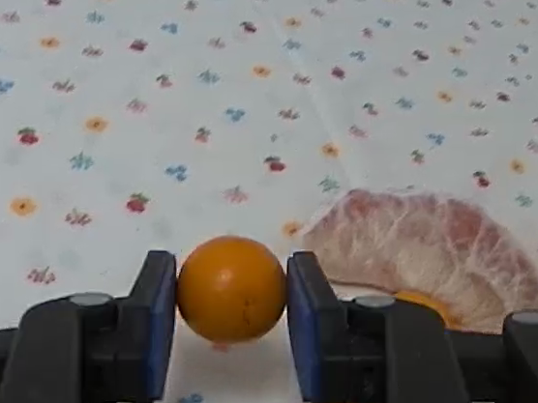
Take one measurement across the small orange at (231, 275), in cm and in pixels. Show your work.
Actual span: about 2.3 cm
Endpoints: (231, 236), (231, 342)
Span in the image = 342 - 236 = 106 px
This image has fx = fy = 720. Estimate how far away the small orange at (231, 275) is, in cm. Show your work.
Depth = focal length * actual span / span in the image = 720 * 2.3 / 106 = 15.6 cm
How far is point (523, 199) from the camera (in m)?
0.28
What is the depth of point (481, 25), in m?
0.39
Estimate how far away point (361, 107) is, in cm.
30.3
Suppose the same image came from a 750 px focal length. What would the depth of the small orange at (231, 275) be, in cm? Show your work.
Depth = focal length * actual span / span in the image = 750 * 2.3 / 106 = 16.3 cm
